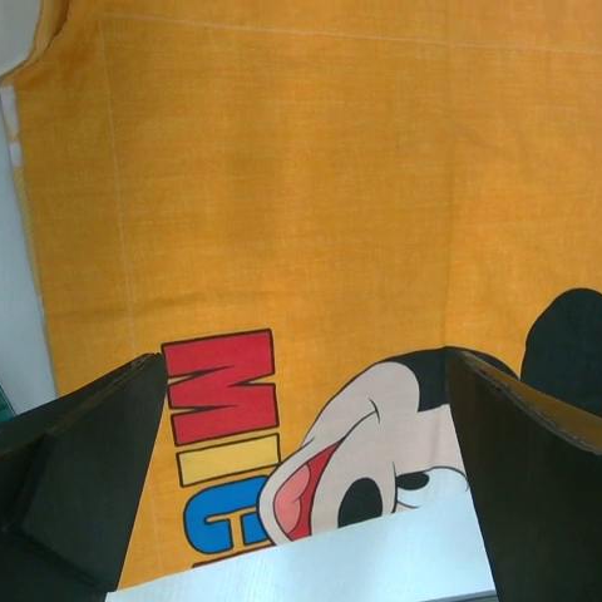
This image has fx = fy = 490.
Estimate the straight-line distance from the gripper tips to the orange cloth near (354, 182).

My estimate: 8.4in.

